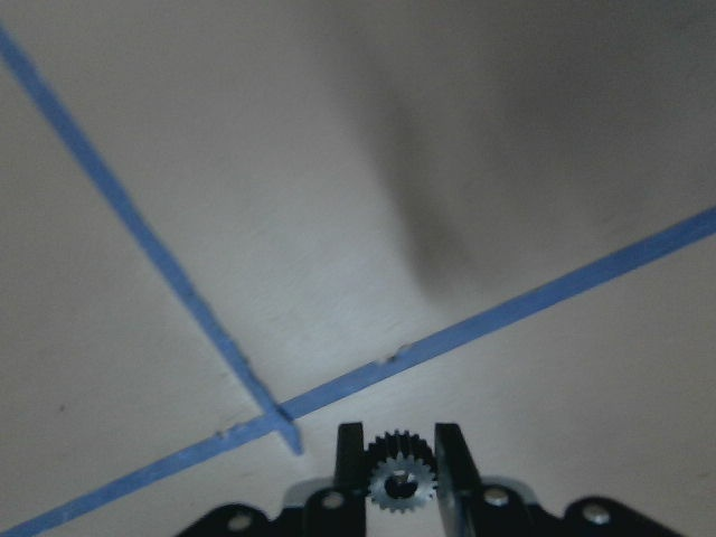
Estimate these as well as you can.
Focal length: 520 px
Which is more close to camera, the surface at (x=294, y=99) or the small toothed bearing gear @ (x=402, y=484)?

small toothed bearing gear @ (x=402, y=484)

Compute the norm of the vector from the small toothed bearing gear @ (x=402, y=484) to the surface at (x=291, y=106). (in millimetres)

131

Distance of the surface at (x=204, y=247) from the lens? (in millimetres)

206

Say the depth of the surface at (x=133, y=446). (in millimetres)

245

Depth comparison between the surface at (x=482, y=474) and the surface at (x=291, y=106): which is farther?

surface at (x=482, y=474)

